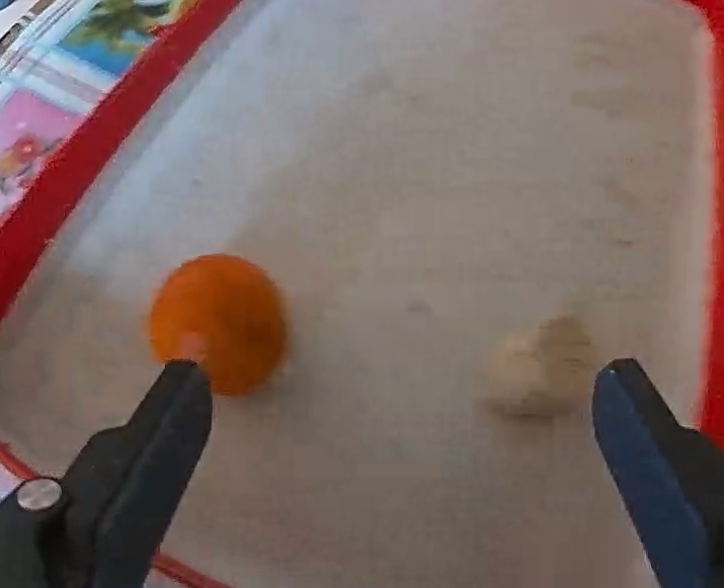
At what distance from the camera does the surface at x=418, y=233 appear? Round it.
8 inches

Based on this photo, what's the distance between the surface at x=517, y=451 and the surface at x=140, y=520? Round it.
4 inches

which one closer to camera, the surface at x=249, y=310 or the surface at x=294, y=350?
the surface at x=249, y=310

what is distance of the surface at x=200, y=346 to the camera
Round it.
6 inches

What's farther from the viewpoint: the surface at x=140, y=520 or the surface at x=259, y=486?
the surface at x=259, y=486

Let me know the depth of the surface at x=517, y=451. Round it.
6 inches

